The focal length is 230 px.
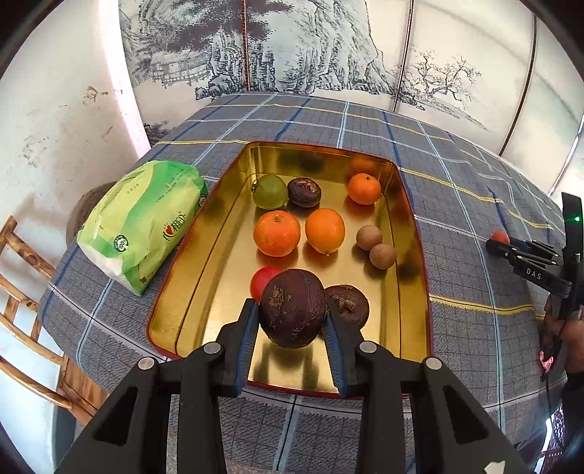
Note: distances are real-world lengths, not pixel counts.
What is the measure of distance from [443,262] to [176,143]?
0.465 m

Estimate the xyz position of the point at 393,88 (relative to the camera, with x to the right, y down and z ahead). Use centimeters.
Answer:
(33.6, -52.1, 54.0)

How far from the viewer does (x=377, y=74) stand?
0.514m

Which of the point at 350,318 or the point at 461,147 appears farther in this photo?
the point at 461,147

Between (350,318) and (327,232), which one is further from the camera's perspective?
(327,232)

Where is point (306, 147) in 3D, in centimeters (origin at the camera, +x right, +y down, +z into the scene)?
(1.8, -11.6, 24.1)

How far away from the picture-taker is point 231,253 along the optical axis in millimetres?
207

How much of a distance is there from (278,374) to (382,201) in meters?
0.219

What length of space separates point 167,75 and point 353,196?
0.818 m

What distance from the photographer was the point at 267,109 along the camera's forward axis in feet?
1.487

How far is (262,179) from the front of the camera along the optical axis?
221 millimetres

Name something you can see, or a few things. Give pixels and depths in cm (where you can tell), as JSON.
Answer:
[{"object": "red tomato", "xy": [262, 283]}, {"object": "wooden chair", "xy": [29, 343]}, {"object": "gold tin tray", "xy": [204, 262], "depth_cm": 19.1}, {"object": "dark purple round fruit", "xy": [292, 310], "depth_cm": 10.2}, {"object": "green plastic packet", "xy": [138, 219], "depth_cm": 16.5}, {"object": "green fruit", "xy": [269, 191], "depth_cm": 21.9}]

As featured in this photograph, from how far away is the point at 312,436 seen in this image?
4.46 inches

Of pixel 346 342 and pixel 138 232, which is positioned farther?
pixel 138 232

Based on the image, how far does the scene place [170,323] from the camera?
142 mm

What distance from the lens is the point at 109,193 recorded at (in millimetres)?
167

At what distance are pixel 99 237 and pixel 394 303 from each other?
0.272m

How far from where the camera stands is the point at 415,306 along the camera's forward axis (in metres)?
0.144
